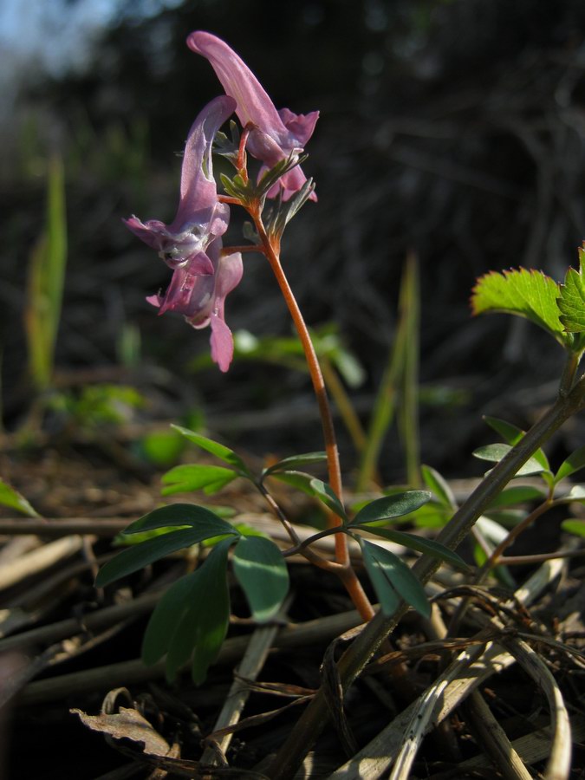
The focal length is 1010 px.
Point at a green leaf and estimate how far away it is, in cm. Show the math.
Position in the image: (198, 619)
Endpoints: (172, 679), (228, 539)
Size in the image = √((228 − 172)² + (679 − 539)²) = 151 px
Real size ≈ 1.7 cm
Distance from the camera = focal length × real size / size in the image = 1010 × 1.7 / 151 = 11.4 cm
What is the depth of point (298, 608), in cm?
15.9
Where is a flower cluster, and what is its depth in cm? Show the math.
Position in the image: (208, 206)
Endpoints: (190, 321), (244, 63)
Size in the image = √((244 − 190)² + (321 − 63)²) = 264 px
Real size ≈ 3.3 cm
Distance from the camera = focal length × real size / size in the image = 1010 × 3.3 / 264 = 12.6 cm
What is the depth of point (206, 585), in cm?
11.3
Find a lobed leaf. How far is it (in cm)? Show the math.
Position in the image: (522, 298)
Endpoints: (477, 281), (571, 340)
Size in the image = √((571 − 477)² + (340 − 281)²) = 111 px
Real size ≈ 1.4 cm
Distance from the camera = focal length × real size / size in the image = 1010 × 1.4 / 111 = 12.7 cm
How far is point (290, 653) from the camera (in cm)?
14.6
